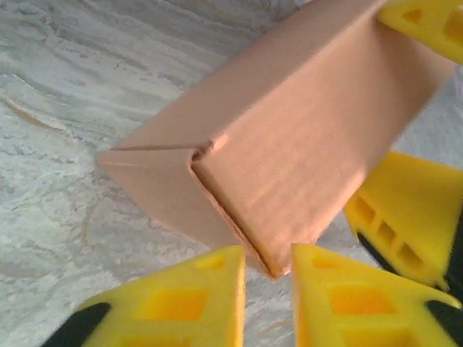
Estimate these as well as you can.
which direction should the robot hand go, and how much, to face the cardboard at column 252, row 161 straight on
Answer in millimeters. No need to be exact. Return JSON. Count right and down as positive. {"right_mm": -3, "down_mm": -22}
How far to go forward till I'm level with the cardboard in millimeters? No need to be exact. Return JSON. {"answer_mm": 12}
